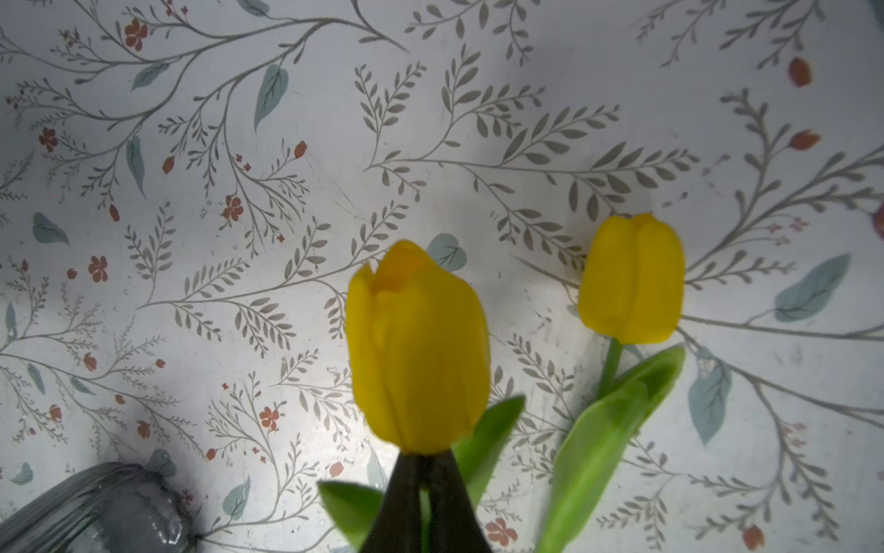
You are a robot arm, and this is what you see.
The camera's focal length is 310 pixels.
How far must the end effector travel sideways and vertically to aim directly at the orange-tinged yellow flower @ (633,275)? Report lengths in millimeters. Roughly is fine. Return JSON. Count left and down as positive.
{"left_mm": -64, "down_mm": -43}
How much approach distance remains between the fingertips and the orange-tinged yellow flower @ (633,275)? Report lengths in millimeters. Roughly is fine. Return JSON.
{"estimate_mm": 25}
